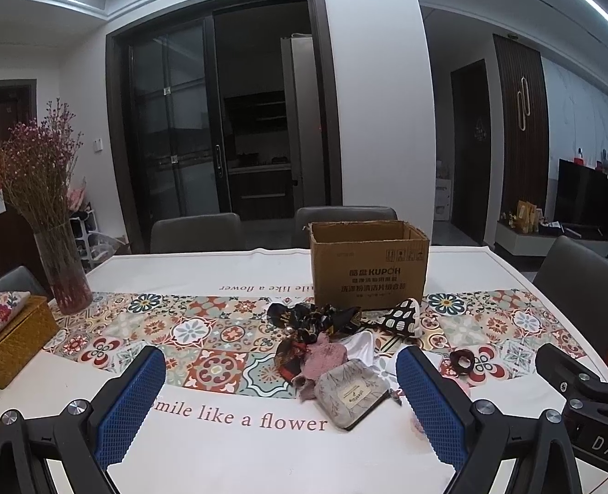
<question>Let me know the depth of the tiled runner at pixel <201, 337>. A rough figure will do.</question>
<answer>about 50 cm</answer>
<question>Give the depth of the grey pouch at pixel <351, 397> relative to the camera. A rough figure will do.</question>
<answer>about 34 cm</answer>
<question>Report the depth value at point <135, 98>. A rough figure will do.</question>
<answer>about 157 cm</answer>
<question>I'm wondering how far the tiled runner at pixel <201, 337> is from point <146, 87>. A rough figure will do.</question>
<answer>about 190 cm</answer>
<question>Point <200, 256> and the grey pouch at pixel <351, 397>: distance? A rough figure will do.</question>
<answer>about 71 cm</answer>
<question>I want to know how far point <87, 105> is from point <135, 98>. A rough figure will do.</question>
<answer>about 43 cm</answer>
<question>Estimate the camera's range to point <200, 256>. A rough figure will do.</question>
<answer>about 90 cm</answer>
<question>Tell me the distance from the viewpoint to point <442, 167>. A rough figure will do.</question>
<answer>about 358 cm</answer>
